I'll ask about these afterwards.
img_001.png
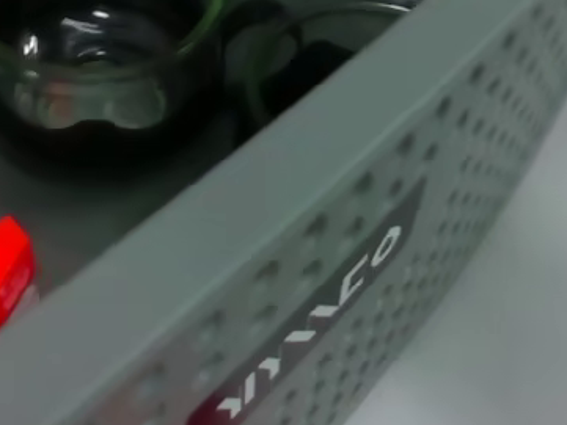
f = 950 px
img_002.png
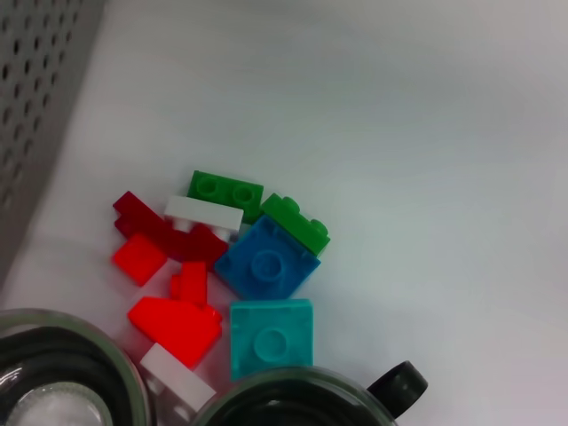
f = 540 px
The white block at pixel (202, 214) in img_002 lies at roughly two hundred twenty-three millimetres from the camera.
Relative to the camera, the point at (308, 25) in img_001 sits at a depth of two hundred seventy-eight millimetres.
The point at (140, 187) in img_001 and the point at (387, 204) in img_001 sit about one hundred fifty-three millimetres from each other.
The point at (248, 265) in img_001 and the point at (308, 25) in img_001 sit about one hundred ninety-five millimetres from each other.
